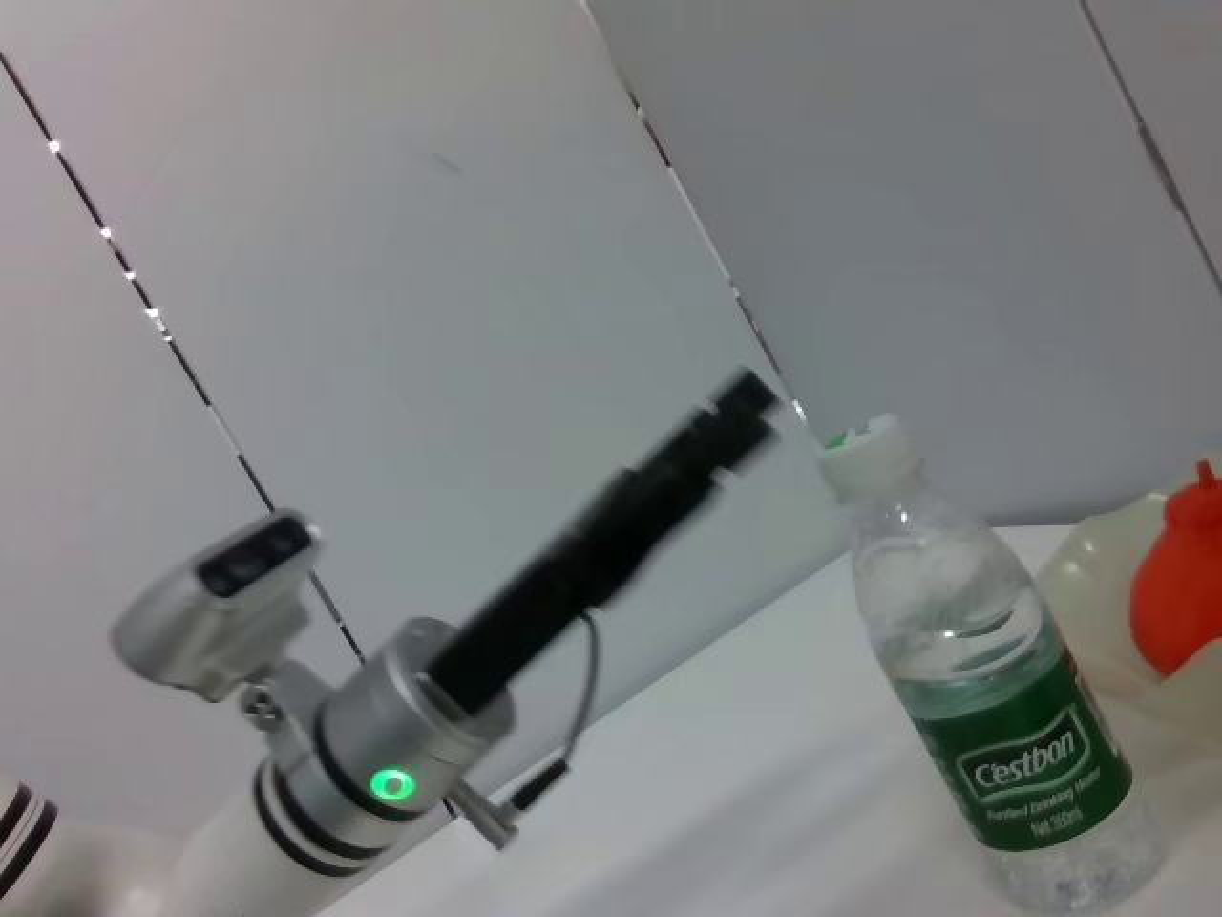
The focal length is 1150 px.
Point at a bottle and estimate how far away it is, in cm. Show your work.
Pixel: (969, 648)
Opposite edges: (905, 706), (1056, 628)
Apparent size = √((1056 − 905)² + (706 − 628)²) = 170 px
True size ≈ 5.6 cm
Depth = focal length × true size / apparent size = 1150 × 5.6 / 170 = 37.9 cm
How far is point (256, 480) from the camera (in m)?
0.807
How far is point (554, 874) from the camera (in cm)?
65.2
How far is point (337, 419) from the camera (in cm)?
82.8
